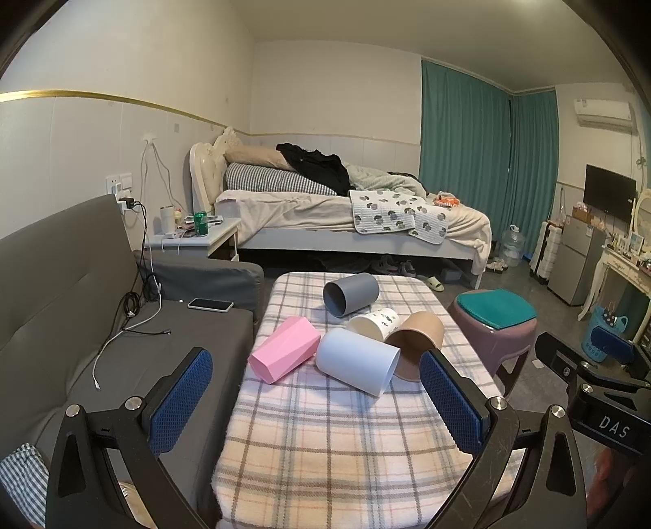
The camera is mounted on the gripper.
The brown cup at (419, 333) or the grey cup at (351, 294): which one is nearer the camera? the brown cup
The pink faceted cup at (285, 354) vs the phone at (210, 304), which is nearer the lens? the pink faceted cup
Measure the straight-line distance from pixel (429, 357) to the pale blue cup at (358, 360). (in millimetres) 211 mm
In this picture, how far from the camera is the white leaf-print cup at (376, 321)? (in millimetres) 364 mm
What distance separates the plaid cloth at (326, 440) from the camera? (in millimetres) 248 mm
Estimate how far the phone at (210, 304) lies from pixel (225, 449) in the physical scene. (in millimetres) 689 mm
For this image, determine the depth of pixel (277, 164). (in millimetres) 1691 mm
